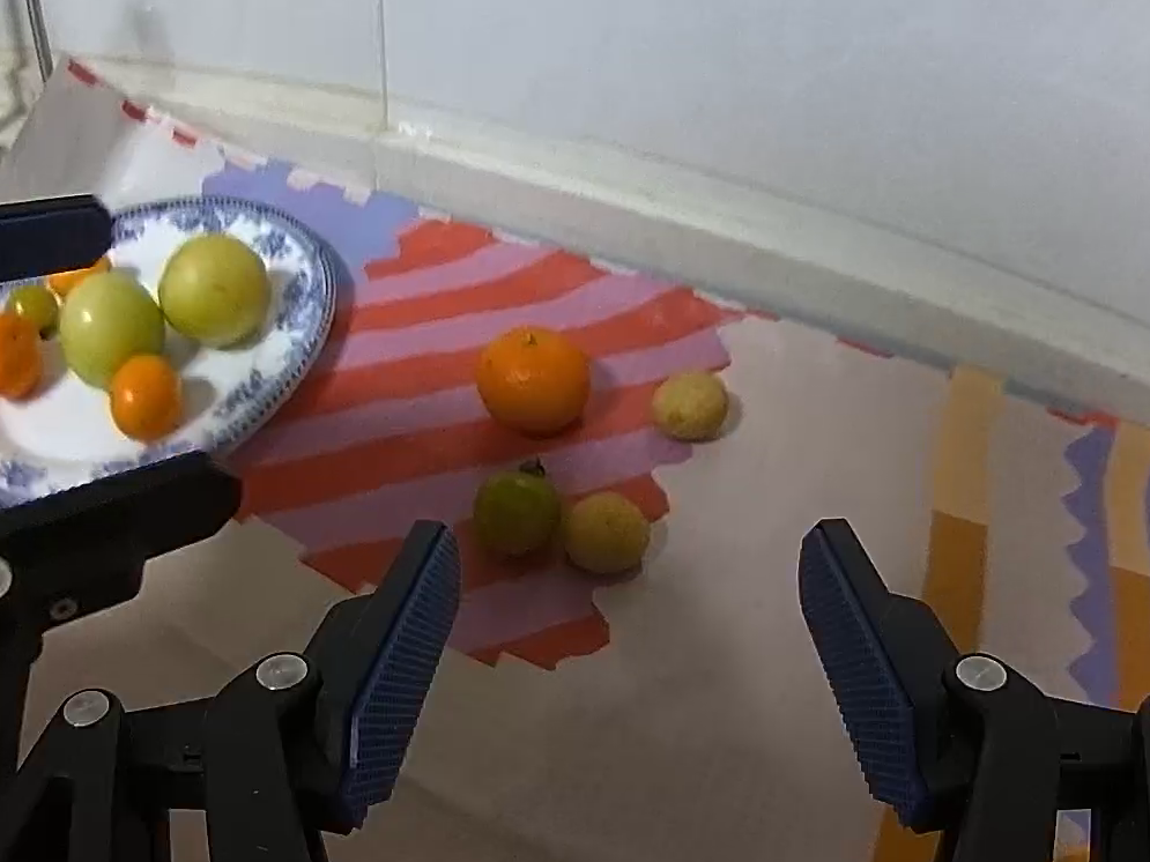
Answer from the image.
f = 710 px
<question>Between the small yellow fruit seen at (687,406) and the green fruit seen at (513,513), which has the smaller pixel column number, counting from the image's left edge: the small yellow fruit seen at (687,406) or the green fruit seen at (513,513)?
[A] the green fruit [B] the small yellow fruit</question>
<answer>A</answer>
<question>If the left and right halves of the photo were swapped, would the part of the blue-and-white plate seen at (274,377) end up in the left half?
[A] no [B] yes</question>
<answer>A</answer>
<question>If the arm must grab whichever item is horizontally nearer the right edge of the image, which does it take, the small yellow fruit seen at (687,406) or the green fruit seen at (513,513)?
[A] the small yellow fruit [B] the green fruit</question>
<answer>A</answer>
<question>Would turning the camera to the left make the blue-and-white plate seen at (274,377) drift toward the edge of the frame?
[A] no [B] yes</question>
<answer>A</answer>
